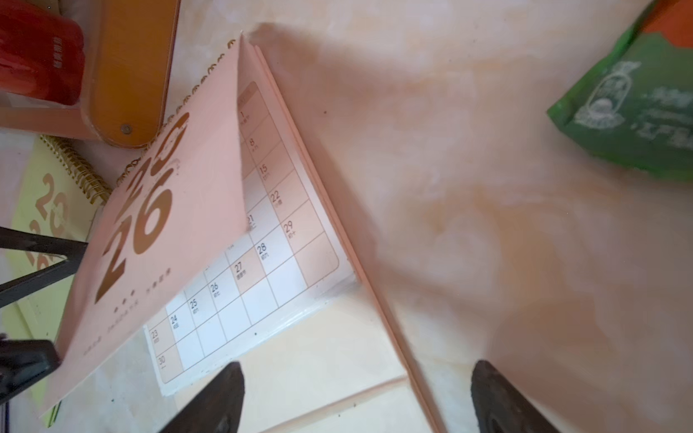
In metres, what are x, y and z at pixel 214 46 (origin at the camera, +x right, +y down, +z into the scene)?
(-0.086, -0.103, 0.187)

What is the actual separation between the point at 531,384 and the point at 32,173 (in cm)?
42.5

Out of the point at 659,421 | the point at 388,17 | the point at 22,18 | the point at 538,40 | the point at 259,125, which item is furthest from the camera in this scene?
the point at 22,18

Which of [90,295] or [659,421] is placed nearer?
[659,421]

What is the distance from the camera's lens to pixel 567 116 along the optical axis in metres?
0.09

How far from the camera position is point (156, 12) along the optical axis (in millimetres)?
194

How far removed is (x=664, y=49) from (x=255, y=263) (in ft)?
0.54

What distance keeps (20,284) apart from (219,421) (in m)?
0.18

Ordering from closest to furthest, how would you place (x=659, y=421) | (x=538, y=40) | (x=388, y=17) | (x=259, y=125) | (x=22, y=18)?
(x=659, y=421) < (x=538, y=40) < (x=388, y=17) < (x=259, y=125) < (x=22, y=18)

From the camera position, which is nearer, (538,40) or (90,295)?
(538,40)

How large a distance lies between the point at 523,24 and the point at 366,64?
0.211 ft

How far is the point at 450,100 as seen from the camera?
0.378ft

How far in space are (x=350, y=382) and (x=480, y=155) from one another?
10.7 cm

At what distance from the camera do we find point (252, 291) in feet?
0.49

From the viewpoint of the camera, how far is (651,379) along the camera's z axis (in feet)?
0.27

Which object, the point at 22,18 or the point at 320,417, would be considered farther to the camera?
the point at 22,18

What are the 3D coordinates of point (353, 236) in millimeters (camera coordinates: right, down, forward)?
(3, 9, 133)

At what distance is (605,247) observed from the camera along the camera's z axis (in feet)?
0.29

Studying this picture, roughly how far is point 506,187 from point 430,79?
0.174 feet

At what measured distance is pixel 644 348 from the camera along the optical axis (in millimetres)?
84

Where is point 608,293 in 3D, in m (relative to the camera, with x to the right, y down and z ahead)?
(0.085, 0.024, 0.089)

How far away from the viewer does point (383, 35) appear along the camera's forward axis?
131mm

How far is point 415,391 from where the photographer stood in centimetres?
11.4
